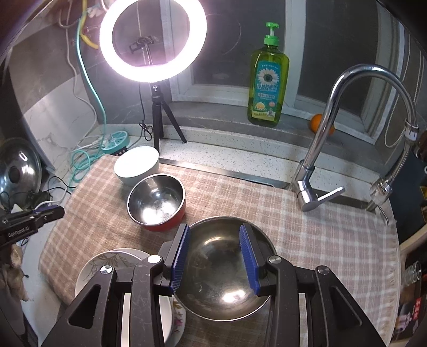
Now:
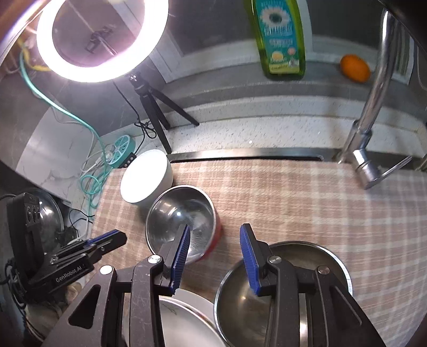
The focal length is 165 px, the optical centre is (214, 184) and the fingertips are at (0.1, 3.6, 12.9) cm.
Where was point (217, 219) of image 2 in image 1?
[183, 207]
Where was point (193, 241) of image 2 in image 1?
[161, 218]
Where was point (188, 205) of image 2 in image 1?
[165, 190]
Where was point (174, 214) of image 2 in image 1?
[152, 194]
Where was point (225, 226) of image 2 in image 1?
[187, 213]
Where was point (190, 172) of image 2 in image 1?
[171, 172]
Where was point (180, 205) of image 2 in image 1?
[159, 189]
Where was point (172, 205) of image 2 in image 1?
[153, 187]
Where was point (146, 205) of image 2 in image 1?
[132, 183]
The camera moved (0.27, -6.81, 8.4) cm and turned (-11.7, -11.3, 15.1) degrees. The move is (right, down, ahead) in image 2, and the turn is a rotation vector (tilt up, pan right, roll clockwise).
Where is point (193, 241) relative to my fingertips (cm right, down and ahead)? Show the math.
Same point in image 1: (161, 218)
Lens distortion: small
Corrected for the turn = (161, 218) rotated by (11.7, 11.3, -15.1) degrees = (201, 191)
Disparity in y = 191 - 241 = -50 px
Pixels from centre = 191 - 184 = 7 px
Depth = (focal length * move down - pixels from centre * move ahead) / disparity = (165 * (-6.81) - 7 * 8.4) / (-50) = (-1123.65 - 58.8) / (-50) = -1182.45 / (-50) = 23.6 cm
Right of the camera: about -3.1 cm
Down from the camera: about 8.6 cm
From the fingertips = (right, down, depth) - fingertips = (-3.1, 8.6, 23.6) - (0.1, 3.6, 12.9) = (-3.2, 5.0, 10.7) cm
Would the fingertips close on that exact spot? no
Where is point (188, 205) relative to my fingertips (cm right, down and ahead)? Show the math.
Same point in image 1: (165, 190)
Lens distortion: small
Corrected for the turn = (165, 190) rotated by (11.7, 11.3, -15.1) degrees = (197, 165)
Disparity in y = 165 - 205 = -40 px
Pixels from centre = 165 - 184 = -19 px
Depth = (focal length * move down - pixels from centre * move ahead) / disparity = (165 * (-6.81) - (-19) * 8.4) / (-40) = (-1123.65 - (-159.6)) / (-40) = -964.05 / (-40) = 24.1 cm
Right of the camera = (x - centre x) * depth / focal length = (188 - 214) * 24.1 / 165 = -3.8 cm
Down from the camera = (y - centre y) * depth / focal length = (205 - 184) * 24.1 / 165 = 3.1 cm
From the fingertips = (right, down, depth) - fingertips = (-3.8, 3.1, 24.1) - (0.1, 3.6, 12.9) = (-3.9, -0.5, 11.2) cm
Would the fingertips close on that exact spot? no
